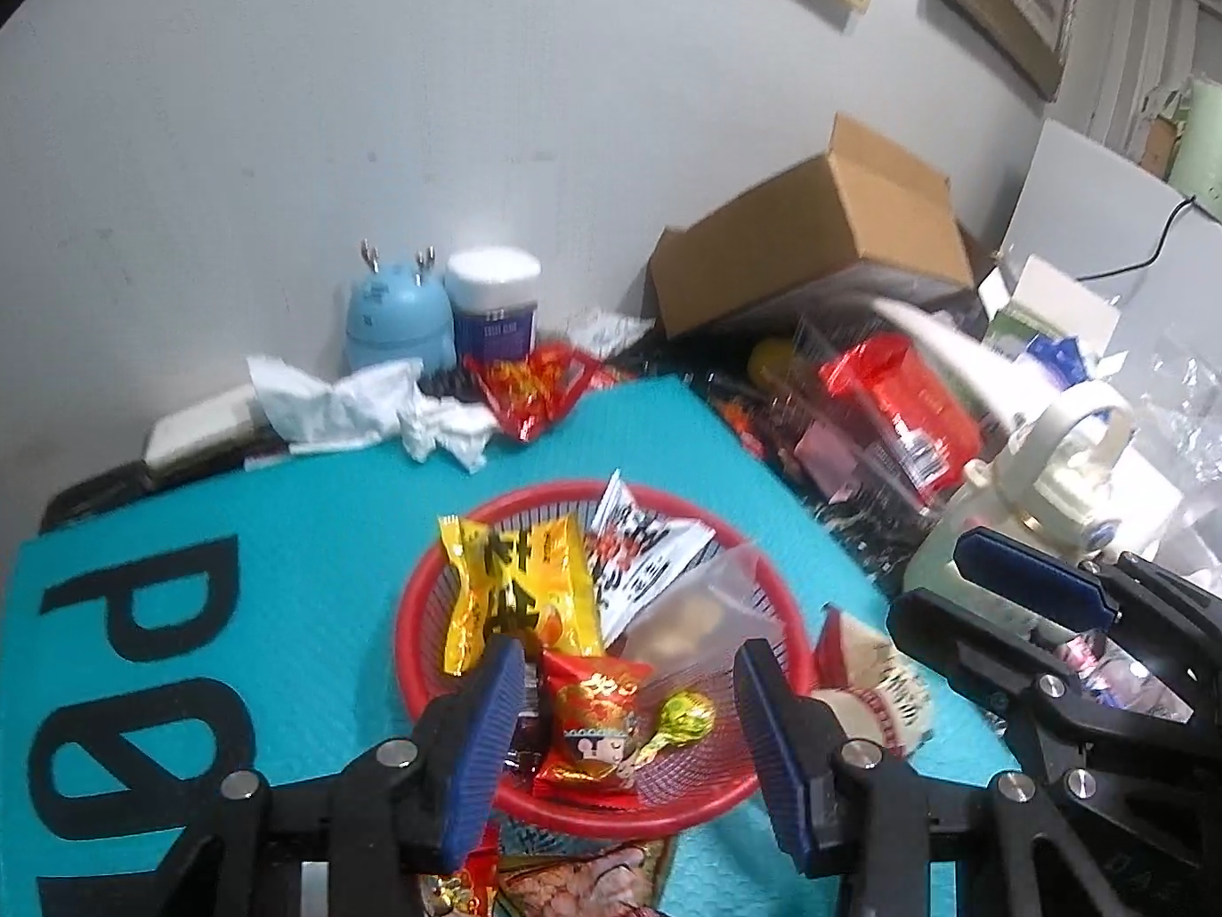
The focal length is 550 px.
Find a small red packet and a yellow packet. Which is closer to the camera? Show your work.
Small red packet: pixel (529, 394), depth ≈ 37.7 cm
Yellow packet: pixel (524, 583), depth ≈ 22.3 cm
Compare the depths: 22.3 < 37.7
Answer: yellow packet
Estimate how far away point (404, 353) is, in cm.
35.5
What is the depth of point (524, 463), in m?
0.372
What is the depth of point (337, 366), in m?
0.402
